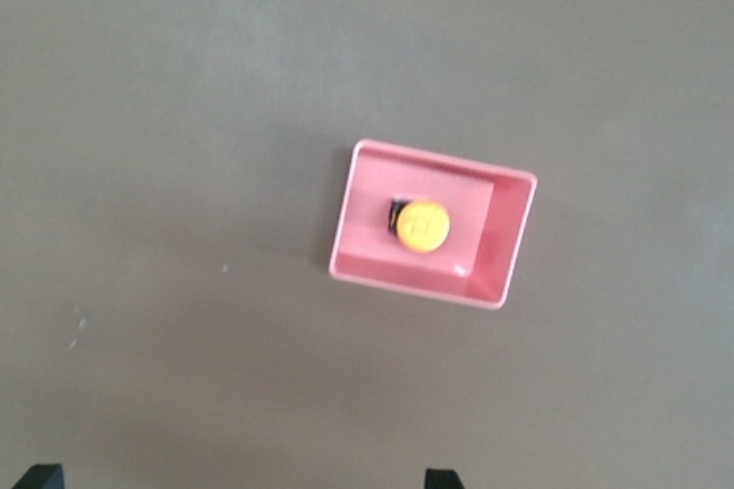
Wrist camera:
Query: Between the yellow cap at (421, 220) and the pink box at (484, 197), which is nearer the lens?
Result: The yellow cap
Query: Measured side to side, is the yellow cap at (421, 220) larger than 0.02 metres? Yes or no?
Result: Yes
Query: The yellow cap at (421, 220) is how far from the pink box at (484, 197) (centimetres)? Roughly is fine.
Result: 11 centimetres
